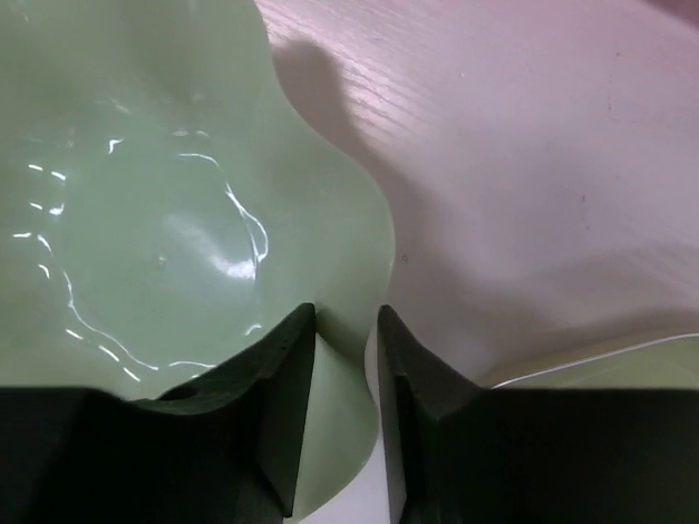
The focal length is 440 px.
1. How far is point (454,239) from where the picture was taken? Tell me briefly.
Its depth is about 7.0 inches.
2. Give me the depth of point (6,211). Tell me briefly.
Roughly 7.7 inches from the viewpoint.
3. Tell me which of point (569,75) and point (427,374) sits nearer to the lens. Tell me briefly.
Point (427,374) sits closer.
